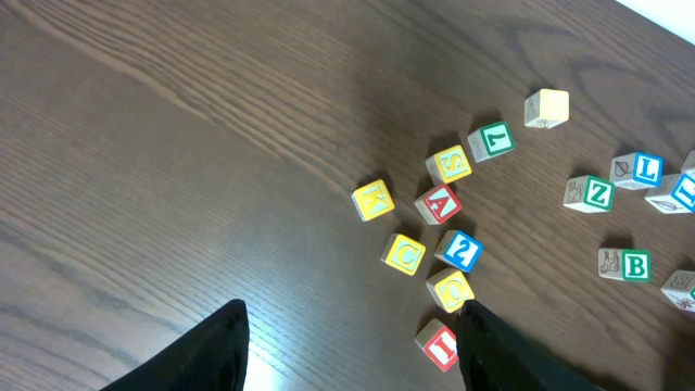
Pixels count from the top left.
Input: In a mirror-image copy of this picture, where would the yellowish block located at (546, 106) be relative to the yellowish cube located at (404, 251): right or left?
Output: left
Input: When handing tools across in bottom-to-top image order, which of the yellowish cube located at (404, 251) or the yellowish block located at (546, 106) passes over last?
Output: the yellowish block
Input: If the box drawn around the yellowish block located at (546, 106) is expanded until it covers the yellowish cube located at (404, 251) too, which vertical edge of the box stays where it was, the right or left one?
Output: right
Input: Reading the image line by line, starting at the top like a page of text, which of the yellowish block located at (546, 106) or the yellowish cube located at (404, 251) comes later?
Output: the yellowish cube
